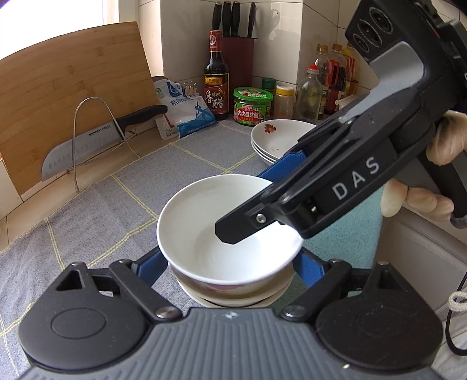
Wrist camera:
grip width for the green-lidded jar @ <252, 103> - 9.4 centimetres
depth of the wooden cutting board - 25.6 centimetres
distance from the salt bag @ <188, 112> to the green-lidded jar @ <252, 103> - 15.3 centimetres
